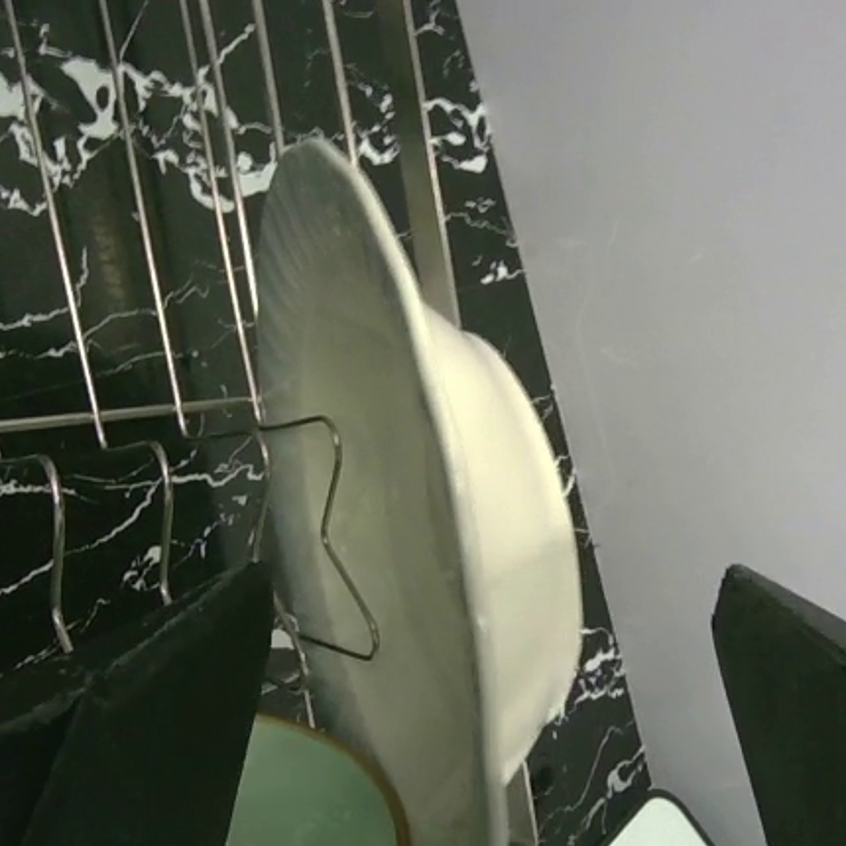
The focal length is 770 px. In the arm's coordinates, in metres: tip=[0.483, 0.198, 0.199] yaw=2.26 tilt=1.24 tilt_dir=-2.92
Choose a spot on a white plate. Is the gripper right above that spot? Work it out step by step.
White plate: at (453, 530)
Where the gripper would land: (488, 581)
Gap right in the picture ≈ -0.028 m
Gap up in the picture ≈ 0.007 m
Picture right, in the arm's axes = (cos(yaw), sin(yaw)) = (cos(2.26), sin(2.26)) = (-0.636, 0.772)
Picture up, in the arm's axes = (-sin(yaw), cos(yaw)) = (-0.772, -0.636)
Move = gap right · picture right + gap up · picture up = -0.028 · (-0.636, 0.772) + 0.007 · (-0.772, -0.636) = (0.012, -0.026) m
Target = tip + move = (0.483, 0.198) + (0.012, -0.026) = (0.495, 0.172) m
Length of the move = √(0.012² + (-0.026)²) = 0.029 m
Lined up (within 0.02 m)? 0.029 ≥ 0.02, so no
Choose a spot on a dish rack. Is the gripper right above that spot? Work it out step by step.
Dish rack: at (203, 418)
Where the gripper would land: (488, 581)
Gap right in the picture ≈ 0.047 m (as if seen from straight overhead; perspective puts the point's pixel left of the landing spot)
Gap up in the picture ≈ 0.065 m
Picture right, in the arm's axes = (cos(yaw), sin(yaw)) = (cos(2.26), sin(2.26)) = (-0.636, 0.772)
Picture up, in the arm's axes = (-sin(yaw), cos(yaw)) = (-0.772, -0.636)
Move = gap right · picture right + gap up · picture up = 0.047 · (-0.636, 0.772) + 0.065 · (-0.772, -0.636) = (-0.080, -0.005) m
Target = tip + move = (0.483, 0.198) + (-0.080, -0.005) = (0.403, 0.193) m
Length of the move = √((-0.080)² + (-0.005)²) = 0.080 m
Lined up (within 0.02 m)? 0.080 ≥ 0.02, so no
